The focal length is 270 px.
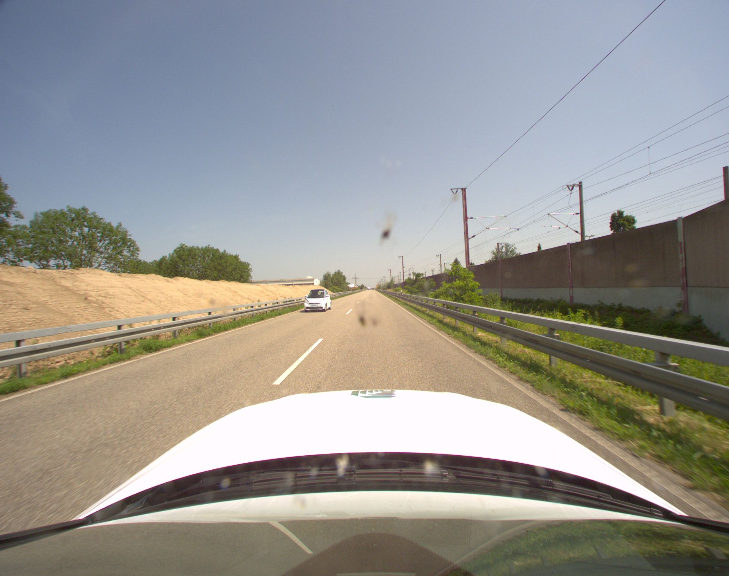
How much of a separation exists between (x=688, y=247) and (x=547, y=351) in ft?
26.9

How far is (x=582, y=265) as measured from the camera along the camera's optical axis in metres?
13.1

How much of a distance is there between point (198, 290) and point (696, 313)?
22.8 metres

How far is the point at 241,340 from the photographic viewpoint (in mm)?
8489

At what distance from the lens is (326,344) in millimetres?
7441

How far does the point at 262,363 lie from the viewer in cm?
565

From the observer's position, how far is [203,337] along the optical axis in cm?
914

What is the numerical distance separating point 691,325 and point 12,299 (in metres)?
19.9

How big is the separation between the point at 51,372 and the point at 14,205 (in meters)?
18.8

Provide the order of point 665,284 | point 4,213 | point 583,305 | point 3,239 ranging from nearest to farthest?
point 665,284 < point 583,305 < point 4,213 < point 3,239

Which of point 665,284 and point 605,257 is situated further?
point 605,257

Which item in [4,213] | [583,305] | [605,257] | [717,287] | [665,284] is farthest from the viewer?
[4,213]

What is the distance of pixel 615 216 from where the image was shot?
148 feet

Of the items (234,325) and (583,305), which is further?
(583,305)

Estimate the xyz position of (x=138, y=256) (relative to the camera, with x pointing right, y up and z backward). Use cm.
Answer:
(-2316, 292, -2734)

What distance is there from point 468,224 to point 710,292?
72.2ft

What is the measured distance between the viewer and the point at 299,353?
6.54m

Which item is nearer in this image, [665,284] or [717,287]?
[717,287]

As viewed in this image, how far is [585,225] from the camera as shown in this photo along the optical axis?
93.8 feet

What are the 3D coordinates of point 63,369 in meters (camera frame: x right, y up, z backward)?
(-6.66, -1.79, -5.94)

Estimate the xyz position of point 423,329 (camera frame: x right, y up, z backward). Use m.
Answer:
(1.96, -1.55, -9.98)

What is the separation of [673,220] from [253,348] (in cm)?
1385

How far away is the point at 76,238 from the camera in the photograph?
21.7 metres
